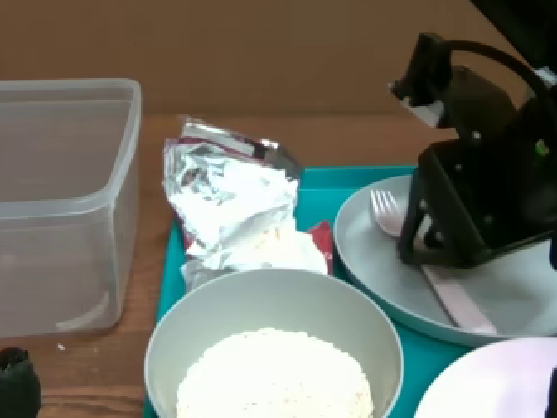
Q: Give me the range from the camera to the spot at <216, 27>. I need it in millimetres. No need to be exact.
A: 572 mm
Q: Are the camera and the spot at <211, 141> separated by more than 600 mm?
A: No
Q: Estimate the distance between the camera and the spot at <216, 251>. I need it in millimetres. No need to be exact.
A: 335 mm
Q: Which has the larger distance to the camera, the spot at <385, 186> or the spot at <378, 362>?
A: The spot at <385, 186>
